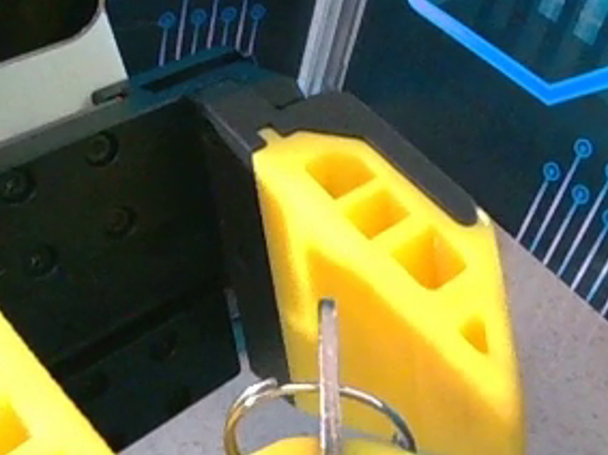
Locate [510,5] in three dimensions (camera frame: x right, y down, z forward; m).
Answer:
(0.196, -0.212, 0.783)

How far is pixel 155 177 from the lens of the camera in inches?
6.20

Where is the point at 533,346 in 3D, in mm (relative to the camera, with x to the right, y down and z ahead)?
(195, 100, 716)

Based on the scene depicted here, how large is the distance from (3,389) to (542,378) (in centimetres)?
63.3

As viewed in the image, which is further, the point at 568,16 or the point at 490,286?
the point at 568,16

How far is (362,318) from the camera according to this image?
0.136 m

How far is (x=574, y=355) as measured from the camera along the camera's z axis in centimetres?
72.2

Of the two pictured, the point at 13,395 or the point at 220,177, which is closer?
the point at 13,395

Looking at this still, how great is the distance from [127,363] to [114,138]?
0.150ft

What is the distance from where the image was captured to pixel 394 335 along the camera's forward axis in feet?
0.428

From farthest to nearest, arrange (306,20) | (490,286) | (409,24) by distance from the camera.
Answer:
1. (306,20)
2. (409,24)
3. (490,286)

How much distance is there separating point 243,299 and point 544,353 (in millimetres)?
588

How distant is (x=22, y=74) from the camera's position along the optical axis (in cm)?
15.0

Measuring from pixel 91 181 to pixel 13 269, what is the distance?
0.065ft

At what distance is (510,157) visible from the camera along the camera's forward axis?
0.821 m

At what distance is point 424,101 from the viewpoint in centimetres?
89.8

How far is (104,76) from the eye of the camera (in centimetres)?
16.1

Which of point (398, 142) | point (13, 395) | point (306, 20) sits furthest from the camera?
point (306, 20)

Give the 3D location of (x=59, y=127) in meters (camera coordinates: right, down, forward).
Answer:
(-0.044, -0.018, 0.150)

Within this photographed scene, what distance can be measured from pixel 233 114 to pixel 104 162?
0.024 metres

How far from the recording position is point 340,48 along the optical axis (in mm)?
975

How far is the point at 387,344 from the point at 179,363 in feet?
0.191

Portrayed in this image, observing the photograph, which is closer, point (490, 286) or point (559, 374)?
point (490, 286)
